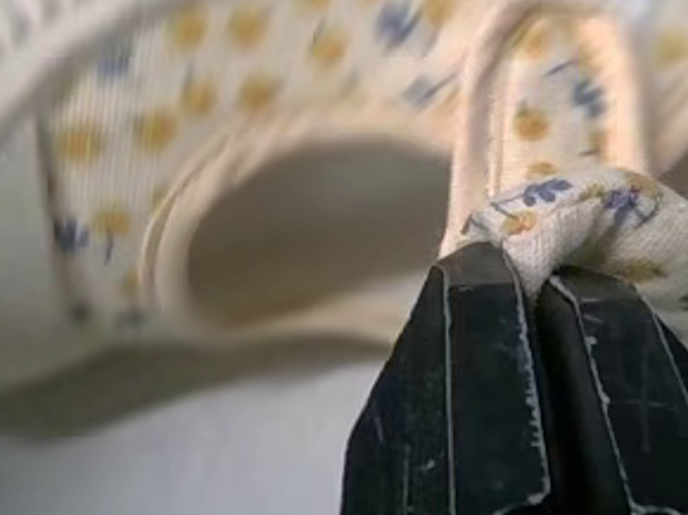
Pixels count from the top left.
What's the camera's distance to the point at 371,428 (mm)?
Roughly 75 mm.
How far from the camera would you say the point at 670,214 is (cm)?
Approximately 10.9 cm.
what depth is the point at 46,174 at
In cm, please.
Close to 11.3 cm.
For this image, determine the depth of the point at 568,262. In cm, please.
The depth is 10.7 cm.
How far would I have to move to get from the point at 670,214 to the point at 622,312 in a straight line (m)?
They're about 0.026 m apart.
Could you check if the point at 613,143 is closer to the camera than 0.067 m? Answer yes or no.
No
